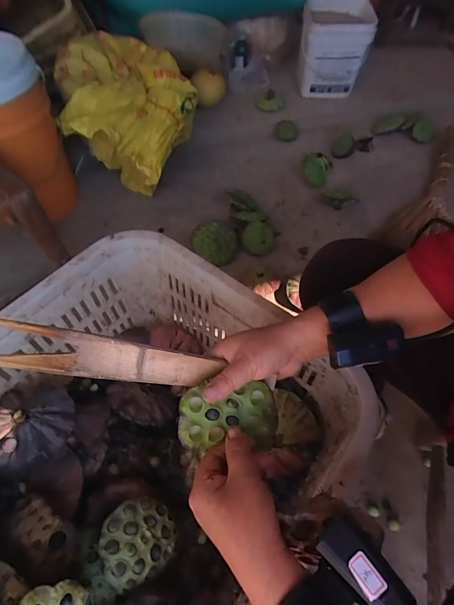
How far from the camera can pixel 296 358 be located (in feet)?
1.256

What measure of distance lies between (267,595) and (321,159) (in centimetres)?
124.1

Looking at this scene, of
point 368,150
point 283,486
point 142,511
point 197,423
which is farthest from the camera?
point 368,150

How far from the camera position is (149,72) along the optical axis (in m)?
1.081

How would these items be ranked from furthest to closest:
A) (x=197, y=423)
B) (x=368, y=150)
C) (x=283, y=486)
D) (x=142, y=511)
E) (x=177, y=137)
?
(x=368, y=150) → (x=177, y=137) → (x=283, y=486) → (x=142, y=511) → (x=197, y=423)

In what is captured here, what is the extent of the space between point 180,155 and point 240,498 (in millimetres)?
1236

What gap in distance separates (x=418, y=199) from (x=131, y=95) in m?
0.932

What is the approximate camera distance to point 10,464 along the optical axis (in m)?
0.484

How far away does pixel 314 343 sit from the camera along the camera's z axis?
37.3 cm

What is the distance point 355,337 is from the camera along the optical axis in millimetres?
344

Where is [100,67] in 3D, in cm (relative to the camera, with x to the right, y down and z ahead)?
(-39.8, -74.1, 112.8)

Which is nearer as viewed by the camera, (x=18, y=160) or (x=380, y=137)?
(x=18, y=160)

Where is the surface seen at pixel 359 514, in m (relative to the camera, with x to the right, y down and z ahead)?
(0.108, 0.172, 0.291)

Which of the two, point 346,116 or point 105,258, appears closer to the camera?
point 105,258

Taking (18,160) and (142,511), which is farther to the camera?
(18,160)

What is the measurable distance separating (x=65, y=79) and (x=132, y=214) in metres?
0.442

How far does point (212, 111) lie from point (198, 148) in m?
0.130

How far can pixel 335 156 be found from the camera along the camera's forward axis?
1261 mm

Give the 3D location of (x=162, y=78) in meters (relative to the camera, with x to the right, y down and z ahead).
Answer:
(-0.194, -0.673, 1.075)

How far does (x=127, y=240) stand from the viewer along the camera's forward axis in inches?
23.08

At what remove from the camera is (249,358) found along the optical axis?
1.205 feet

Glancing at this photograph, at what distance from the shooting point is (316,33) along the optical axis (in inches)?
45.93

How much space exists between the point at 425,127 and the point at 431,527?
4.435 feet
